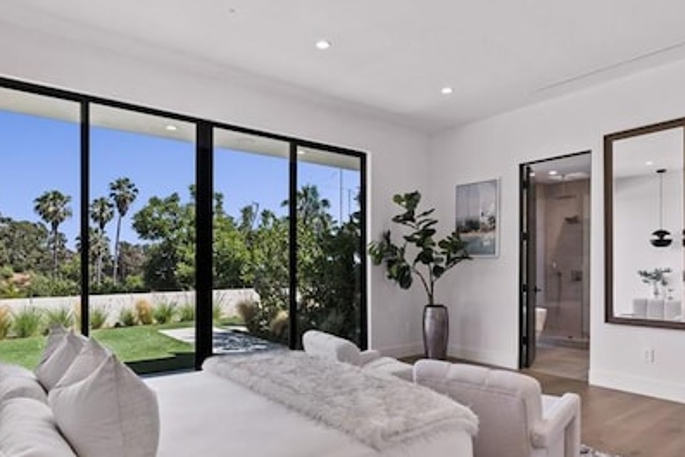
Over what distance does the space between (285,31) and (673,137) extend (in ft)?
11.4

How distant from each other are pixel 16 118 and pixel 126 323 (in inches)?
69.9

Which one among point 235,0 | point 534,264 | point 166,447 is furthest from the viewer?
point 534,264

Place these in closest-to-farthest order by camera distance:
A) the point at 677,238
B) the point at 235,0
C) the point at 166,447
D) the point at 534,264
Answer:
the point at 166,447, the point at 235,0, the point at 677,238, the point at 534,264

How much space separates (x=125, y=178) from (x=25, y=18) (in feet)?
4.11

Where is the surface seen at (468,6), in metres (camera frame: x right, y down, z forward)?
(0.85, -1.48, 3.34)

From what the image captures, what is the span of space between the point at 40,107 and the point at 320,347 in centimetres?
289

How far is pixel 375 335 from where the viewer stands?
5583 millimetres

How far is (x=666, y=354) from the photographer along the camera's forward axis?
13.5ft

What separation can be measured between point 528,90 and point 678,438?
11.0 ft

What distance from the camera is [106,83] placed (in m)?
3.92

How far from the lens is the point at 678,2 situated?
329 centimetres

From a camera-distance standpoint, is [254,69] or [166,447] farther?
[254,69]

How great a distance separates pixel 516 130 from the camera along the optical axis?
5.52 m

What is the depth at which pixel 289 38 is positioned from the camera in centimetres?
379

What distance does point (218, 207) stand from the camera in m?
4.50

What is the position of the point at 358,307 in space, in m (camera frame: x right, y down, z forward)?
(0.19, 0.98, 5.61)

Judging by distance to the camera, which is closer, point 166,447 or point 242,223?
point 166,447

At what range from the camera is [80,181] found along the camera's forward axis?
380cm

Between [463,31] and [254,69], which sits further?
[254,69]

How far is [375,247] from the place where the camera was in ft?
18.3

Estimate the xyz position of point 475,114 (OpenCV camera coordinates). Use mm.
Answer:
(1563, -1307, 5704)

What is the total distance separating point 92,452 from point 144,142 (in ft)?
11.2
